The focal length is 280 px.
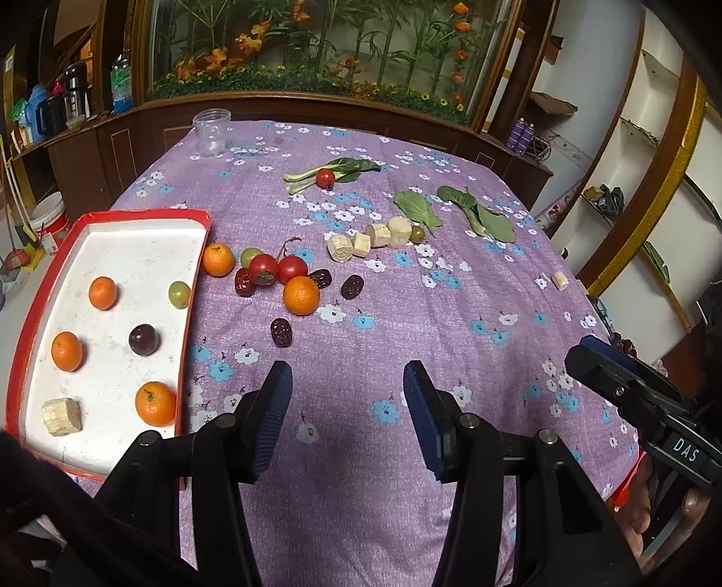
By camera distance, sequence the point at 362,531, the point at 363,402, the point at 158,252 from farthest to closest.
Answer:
the point at 158,252 → the point at 363,402 → the point at 362,531

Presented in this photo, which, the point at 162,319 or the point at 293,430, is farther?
the point at 162,319

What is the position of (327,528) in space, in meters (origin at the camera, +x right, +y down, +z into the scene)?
(-0.014, 0.165, 0.146)

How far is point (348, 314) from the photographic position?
27.7cm

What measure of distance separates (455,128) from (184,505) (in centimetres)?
168.2

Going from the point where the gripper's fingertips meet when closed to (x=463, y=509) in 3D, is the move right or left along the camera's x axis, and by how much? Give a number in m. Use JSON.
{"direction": "right", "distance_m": 0.025}

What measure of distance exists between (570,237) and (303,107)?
1.557 meters

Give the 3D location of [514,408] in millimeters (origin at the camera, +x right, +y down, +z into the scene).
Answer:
(176, 118, 237)

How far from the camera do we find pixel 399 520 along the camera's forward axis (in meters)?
0.158

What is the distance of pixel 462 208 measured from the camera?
0.482 m

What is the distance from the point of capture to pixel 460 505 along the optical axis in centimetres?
4.5

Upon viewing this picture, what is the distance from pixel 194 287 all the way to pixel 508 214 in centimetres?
62.0

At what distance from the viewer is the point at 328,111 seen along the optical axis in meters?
1.115

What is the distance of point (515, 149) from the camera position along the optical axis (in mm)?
1240

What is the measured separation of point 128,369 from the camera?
18.3 cm

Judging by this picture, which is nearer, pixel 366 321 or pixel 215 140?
pixel 366 321

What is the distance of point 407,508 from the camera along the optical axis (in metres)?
0.166

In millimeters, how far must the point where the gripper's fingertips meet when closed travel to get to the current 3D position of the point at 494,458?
84

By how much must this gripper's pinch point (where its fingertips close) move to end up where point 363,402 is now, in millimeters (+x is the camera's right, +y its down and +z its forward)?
(14, 54, 91)

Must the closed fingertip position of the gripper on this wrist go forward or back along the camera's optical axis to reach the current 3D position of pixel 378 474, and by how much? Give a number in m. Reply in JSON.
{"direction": "forward", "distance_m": 0.052}

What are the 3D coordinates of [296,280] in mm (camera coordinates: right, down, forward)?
(-47, -15, 253)

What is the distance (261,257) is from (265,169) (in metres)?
0.275

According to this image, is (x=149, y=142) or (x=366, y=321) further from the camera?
(x=149, y=142)

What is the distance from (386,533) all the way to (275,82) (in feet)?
4.952

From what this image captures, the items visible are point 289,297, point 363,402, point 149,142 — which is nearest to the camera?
point 363,402

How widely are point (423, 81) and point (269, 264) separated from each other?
4.848ft

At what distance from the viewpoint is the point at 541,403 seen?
24.6cm
